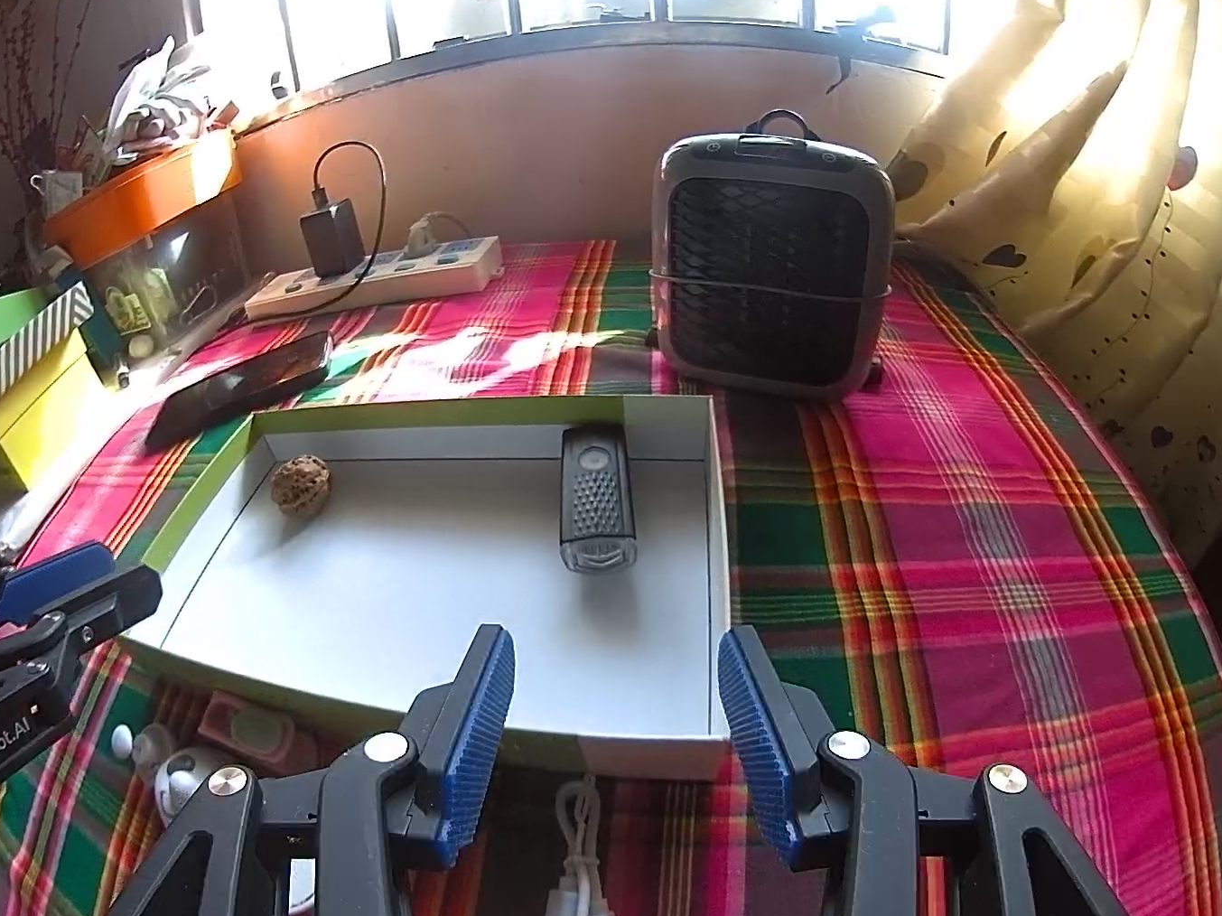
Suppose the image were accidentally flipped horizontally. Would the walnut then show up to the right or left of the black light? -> Right
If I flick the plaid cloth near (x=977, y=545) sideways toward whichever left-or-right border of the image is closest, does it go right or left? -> Right
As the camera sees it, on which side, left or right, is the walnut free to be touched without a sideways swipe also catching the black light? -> Left
